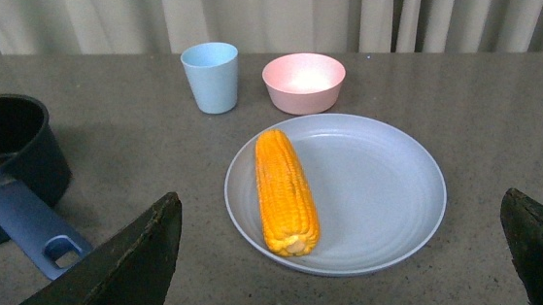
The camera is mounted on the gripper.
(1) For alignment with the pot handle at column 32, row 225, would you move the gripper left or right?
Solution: With the gripper as reference, the pot handle at column 32, row 225 sits to the left.
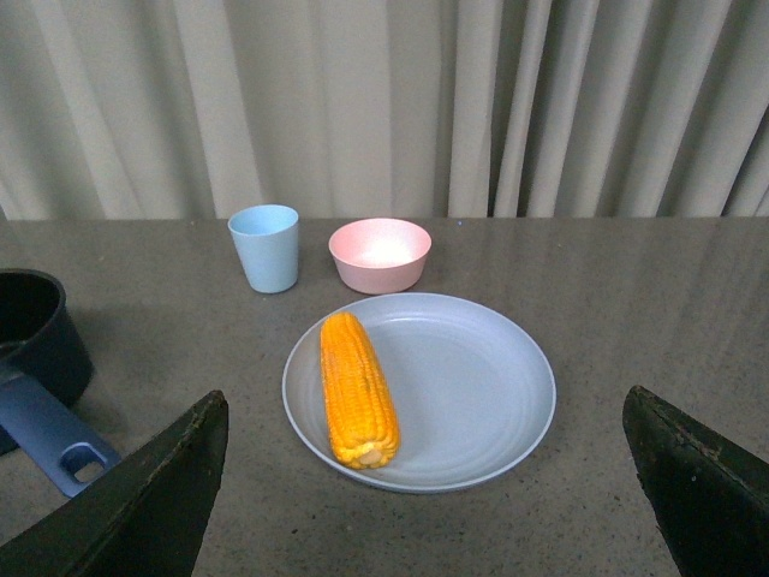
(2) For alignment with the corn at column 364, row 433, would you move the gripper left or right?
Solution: With the gripper as reference, the corn at column 364, row 433 sits to the left.
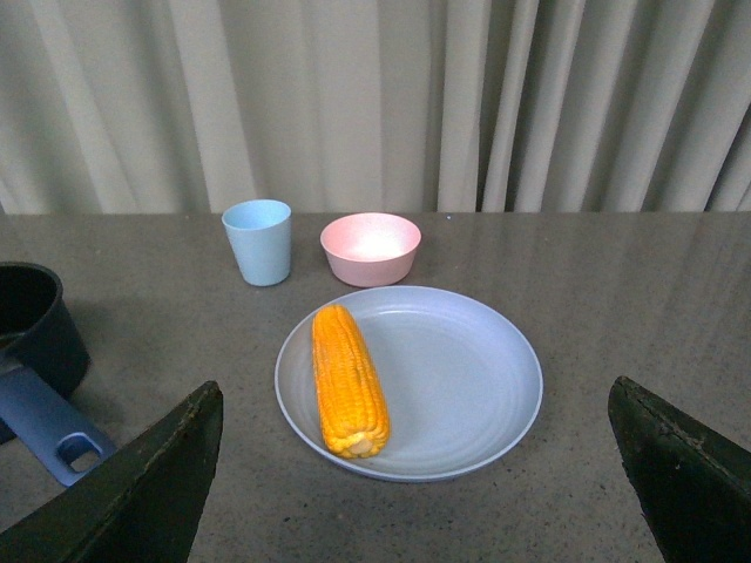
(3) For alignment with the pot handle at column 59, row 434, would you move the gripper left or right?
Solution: With the gripper as reference, the pot handle at column 59, row 434 sits to the left.
